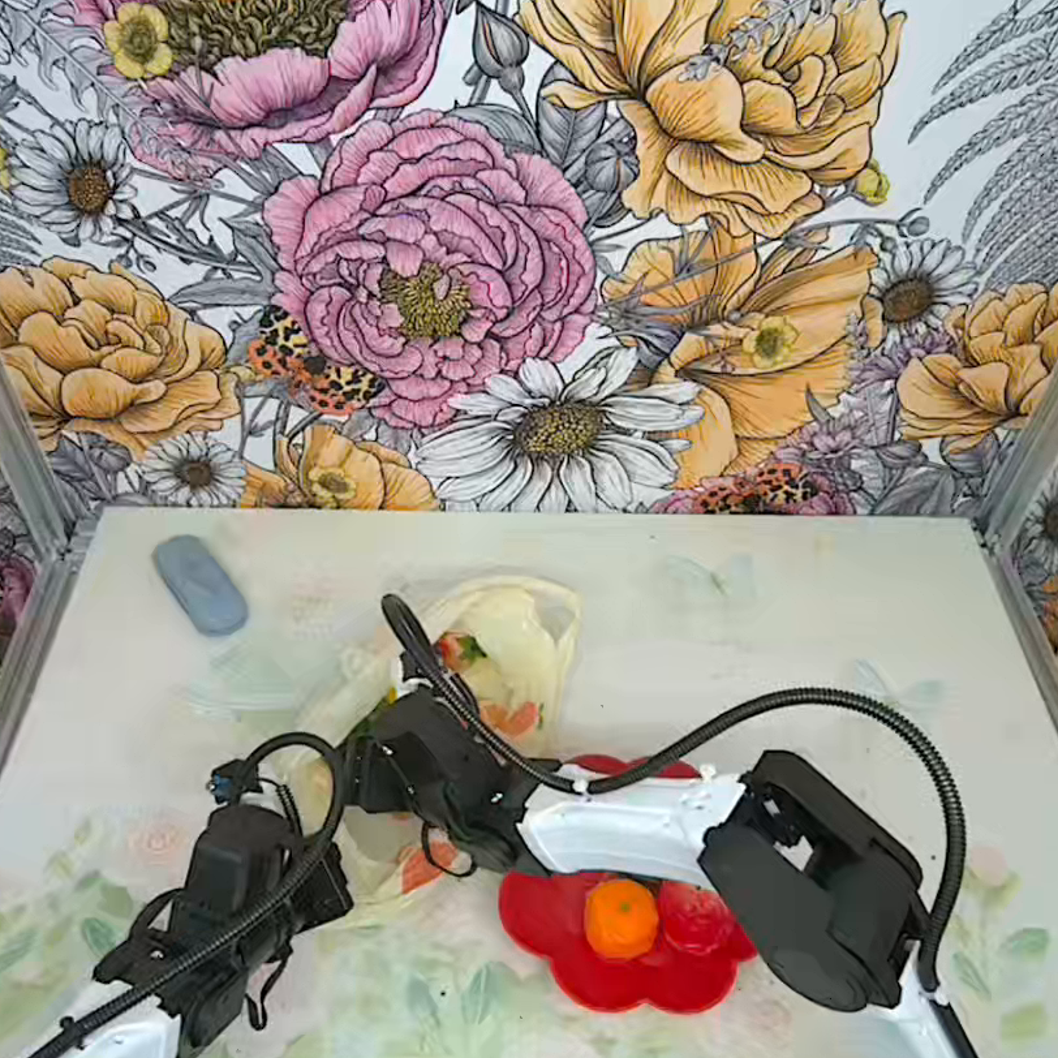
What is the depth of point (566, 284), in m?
1.030
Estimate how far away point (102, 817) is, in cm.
97.5
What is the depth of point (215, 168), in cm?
93.8
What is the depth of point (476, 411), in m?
1.154
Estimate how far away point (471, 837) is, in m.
0.736
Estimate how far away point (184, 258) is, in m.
1.006
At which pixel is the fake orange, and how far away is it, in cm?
(622, 919), 86.6 cm
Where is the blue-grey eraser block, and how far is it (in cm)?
(186, 566), 115.6 cm
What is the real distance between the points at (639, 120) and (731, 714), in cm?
59.8
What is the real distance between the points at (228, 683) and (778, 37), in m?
0.823
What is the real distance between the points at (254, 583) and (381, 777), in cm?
40.8
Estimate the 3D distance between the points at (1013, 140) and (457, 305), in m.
0.548
